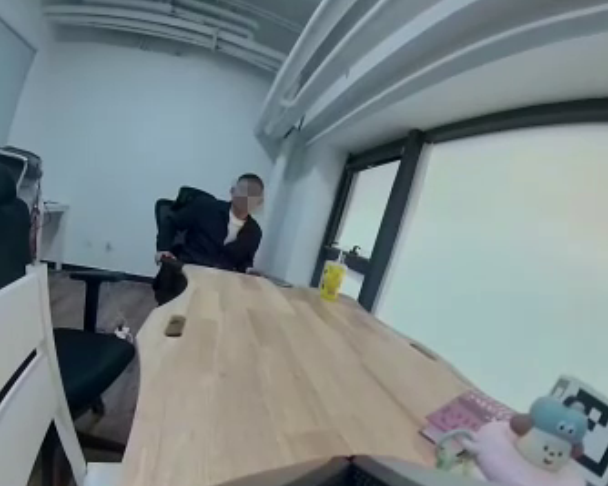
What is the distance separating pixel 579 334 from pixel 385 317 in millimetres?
1038

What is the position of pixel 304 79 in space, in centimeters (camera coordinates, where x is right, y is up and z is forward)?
(-1.8, 139.2, 228.3)

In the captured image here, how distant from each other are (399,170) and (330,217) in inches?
36.33

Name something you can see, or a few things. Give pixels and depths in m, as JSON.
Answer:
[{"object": "bottle", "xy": [332, 281], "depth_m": 1.115}]

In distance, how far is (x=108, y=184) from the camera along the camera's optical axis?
285.0cm

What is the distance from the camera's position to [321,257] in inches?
96.89

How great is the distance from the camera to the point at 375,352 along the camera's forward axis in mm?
637

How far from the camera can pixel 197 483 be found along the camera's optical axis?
18.4 centimetres

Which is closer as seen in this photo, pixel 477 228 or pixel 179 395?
pixel 179 395

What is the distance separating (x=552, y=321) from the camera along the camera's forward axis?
0.662m

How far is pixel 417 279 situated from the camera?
4.451 feet

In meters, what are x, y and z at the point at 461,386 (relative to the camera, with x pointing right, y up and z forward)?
(0.375, -0.330, 0.522)

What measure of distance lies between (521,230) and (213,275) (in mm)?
1209

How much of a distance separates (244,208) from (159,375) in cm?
148.0

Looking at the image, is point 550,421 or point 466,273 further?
point 466,273

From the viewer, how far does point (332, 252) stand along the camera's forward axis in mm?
2345

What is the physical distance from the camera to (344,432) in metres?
0.301

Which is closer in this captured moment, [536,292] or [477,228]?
[536,292]
